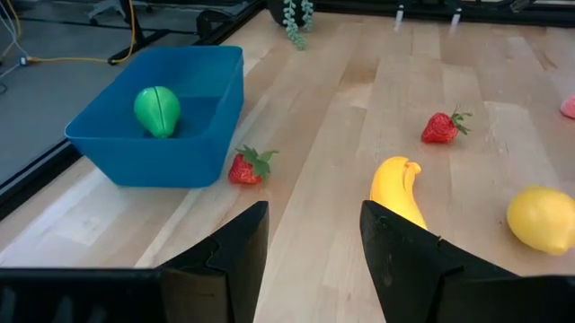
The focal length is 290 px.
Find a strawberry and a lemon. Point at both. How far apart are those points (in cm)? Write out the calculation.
Strawberry: pixel (250, 166), depth ≈ 26.1 cm
Lemon: pixel (542, 206), depth ≈ 20.4 cm
Offset across the image ≈ 21.7 cm
Depth offset = 26.1 - 20.4 = 5.7 cm
Straight-line distance = √(offset across the image² + depth offset²) = √(21.7² + 5.7²) = 22.4 cm
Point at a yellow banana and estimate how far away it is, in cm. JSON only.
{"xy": [393, 178], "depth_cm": 23.6}
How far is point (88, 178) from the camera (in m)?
0.293
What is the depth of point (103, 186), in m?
0.284
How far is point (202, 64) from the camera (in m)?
0.370
